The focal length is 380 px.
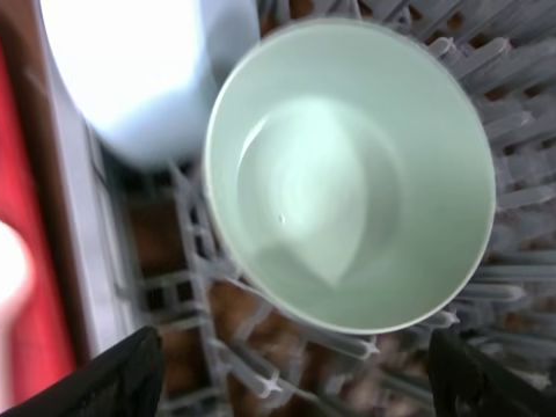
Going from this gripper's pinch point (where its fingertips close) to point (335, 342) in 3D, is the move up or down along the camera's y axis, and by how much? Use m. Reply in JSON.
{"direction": "down", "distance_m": 0.059}

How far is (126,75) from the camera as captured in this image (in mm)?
140

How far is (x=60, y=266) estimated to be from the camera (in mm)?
218

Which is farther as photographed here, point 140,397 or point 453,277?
point 453,277

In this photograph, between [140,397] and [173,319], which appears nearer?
[140,397]

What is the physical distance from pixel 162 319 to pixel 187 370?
3.5 centimetres

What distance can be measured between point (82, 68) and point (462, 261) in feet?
0.551

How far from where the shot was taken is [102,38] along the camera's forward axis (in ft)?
0.445

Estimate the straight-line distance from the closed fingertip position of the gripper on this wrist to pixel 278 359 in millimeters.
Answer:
168

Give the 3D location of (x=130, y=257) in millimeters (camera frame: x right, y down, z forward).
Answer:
(-91, 30, 236)

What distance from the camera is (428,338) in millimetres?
282

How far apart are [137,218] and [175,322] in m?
0.070

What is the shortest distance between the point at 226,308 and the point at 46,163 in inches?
5.48

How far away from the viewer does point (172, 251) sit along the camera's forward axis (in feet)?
0.800

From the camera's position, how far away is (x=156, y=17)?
0.134 metres

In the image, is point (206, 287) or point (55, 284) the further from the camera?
point (206, 287)

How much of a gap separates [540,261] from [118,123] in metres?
0.353

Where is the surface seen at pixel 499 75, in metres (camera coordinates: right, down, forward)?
(0.191, -0.114, 0.313)

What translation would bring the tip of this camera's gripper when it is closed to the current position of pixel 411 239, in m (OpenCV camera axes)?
(0.062, -0.019, 0.089)

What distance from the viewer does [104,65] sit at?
0.138m

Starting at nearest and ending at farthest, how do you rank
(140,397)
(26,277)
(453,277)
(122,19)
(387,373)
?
(140,397)
(122,19)
(453,277)
(26,277)
(387,373)

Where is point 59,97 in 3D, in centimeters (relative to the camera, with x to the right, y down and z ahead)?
(-8.8, -4.5, 15.4)

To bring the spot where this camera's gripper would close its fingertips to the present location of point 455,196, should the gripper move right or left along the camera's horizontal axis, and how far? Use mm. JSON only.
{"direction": "right", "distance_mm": 80}

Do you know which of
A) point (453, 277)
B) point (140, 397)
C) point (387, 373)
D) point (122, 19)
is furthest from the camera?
point (387, 373)

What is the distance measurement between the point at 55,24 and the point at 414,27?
11.35 inches

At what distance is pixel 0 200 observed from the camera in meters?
0.221

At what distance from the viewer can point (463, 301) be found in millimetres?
298
